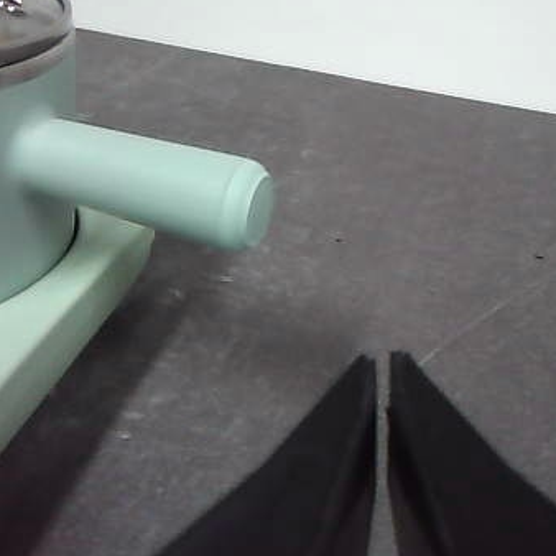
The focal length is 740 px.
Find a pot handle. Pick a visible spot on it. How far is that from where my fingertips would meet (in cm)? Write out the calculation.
Where the fingertips would meet: at (384, 379), depth ≈ 12.3 cm
Pot handle: at (143, 181), depth ≈ 23.7 cm
Ahead = object depth − fingertip depth = 23.7 − 12.3 = 11.4 cm
Right of the fingertips ≈ -7.6 cm
Down from the fingertips ≈ -3.6 cm
Distance = √(ahead² + right² + down²) = √(11.4² + (-7.6)² + (-3.6)²) = 14.2 cm
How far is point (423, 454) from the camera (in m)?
0.088
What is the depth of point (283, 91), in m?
0.668
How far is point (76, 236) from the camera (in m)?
0.307
